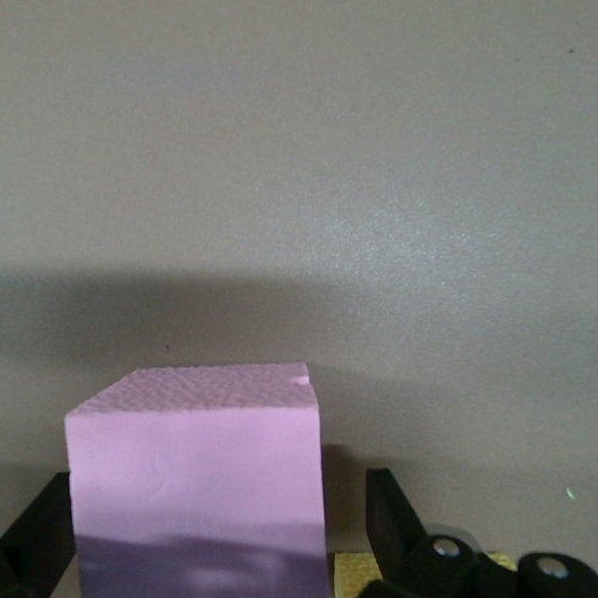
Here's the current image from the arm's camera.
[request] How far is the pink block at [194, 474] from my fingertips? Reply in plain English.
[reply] From the fingertips, the distance to the pink block at [194, 474] comes to 6.2 centimetres.
